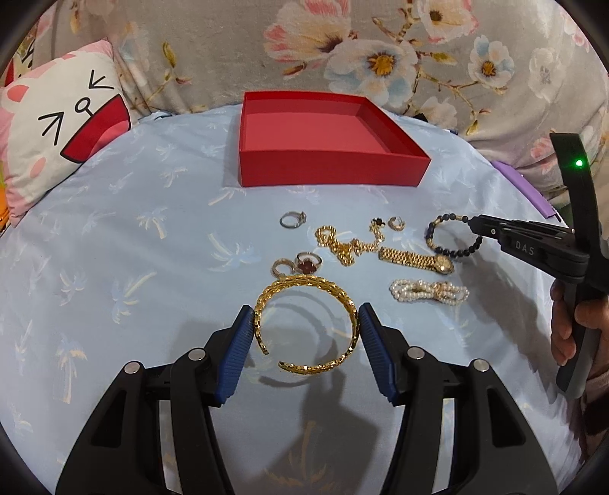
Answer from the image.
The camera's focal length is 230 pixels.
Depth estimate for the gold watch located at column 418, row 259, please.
7.9 inches.
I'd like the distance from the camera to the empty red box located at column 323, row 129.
14.6 inches.
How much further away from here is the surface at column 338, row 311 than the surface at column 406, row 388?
3.9 inches.
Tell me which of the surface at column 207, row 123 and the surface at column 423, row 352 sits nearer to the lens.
The surface at column 423, row 352.
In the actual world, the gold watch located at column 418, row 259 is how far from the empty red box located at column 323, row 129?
11.3 inches.
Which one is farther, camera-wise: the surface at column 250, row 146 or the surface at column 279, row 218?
The surface at column 250, row 146.
